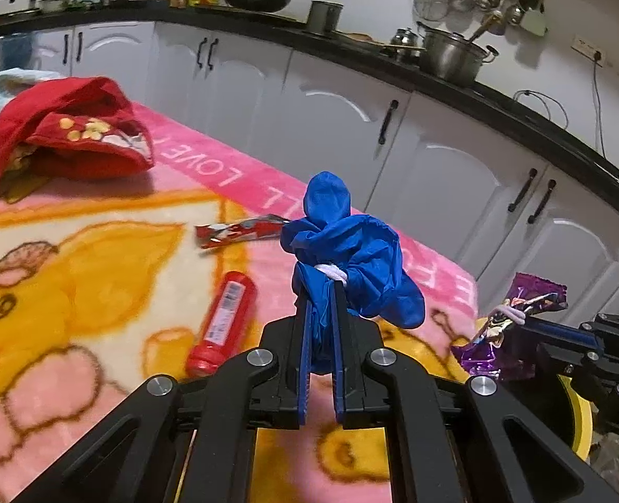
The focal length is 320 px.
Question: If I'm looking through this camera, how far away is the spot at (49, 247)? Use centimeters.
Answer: 23.1

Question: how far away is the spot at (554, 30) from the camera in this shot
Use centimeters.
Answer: 71.6

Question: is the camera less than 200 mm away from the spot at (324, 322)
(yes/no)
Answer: Yes

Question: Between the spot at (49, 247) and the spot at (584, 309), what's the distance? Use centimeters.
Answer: 111.8

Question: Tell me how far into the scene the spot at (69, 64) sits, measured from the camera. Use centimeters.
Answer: 85.7

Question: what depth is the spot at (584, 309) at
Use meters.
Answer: 0.648

